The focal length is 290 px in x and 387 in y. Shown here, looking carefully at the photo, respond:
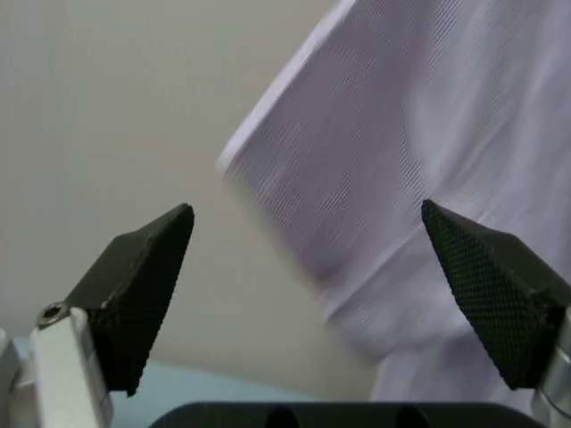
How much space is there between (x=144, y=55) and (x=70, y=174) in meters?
0.202

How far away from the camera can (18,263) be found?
528 mm

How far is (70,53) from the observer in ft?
1.494

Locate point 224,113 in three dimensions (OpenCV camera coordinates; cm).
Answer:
(-9.4, -12.3, 46.4)

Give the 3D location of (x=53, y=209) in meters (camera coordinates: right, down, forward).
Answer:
(-0.402, -0.007, 0.502)

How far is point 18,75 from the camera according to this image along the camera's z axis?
0.468 metres

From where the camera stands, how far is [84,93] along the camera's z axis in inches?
18.21

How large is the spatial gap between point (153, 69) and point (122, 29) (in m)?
0.064

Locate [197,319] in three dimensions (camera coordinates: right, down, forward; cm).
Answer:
(-16.4, 15.0, 55.6)

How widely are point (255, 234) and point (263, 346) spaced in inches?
7.18

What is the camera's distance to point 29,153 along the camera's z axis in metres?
0.486

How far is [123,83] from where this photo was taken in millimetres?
455

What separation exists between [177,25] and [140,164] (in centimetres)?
17.6

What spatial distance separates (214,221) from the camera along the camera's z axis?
0.505 meters

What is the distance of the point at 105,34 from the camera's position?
0.446 metres

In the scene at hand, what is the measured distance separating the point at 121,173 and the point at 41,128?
144 mm

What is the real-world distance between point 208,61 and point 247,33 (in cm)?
6.9

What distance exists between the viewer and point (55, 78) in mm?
463
